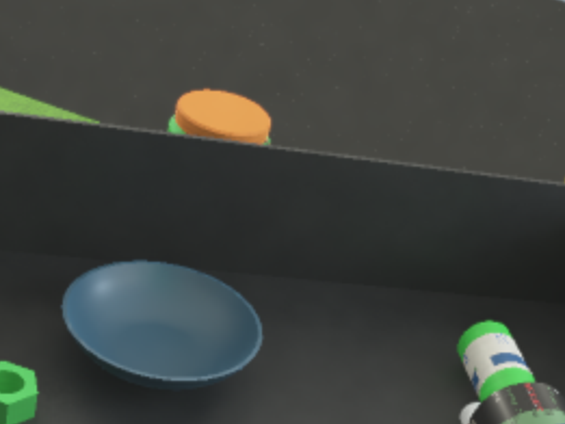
**Could you work out the distance between the nut near x=3, y=394 and the bowl near x=161, y=325, in cm?**
16.1 cm

**Which object has the greater depth, the nut near x=3, y=394 or pixel x=250, y=148?**
pixel x=250, y=148

**Measure pixel x=522, y=232 to pixel x=364, y=284, straight line. In cm, please.**
14.1 cm

**Give me the range from the camera to the bowl near x=161, y=325. In cm, please.**
90.1 cm

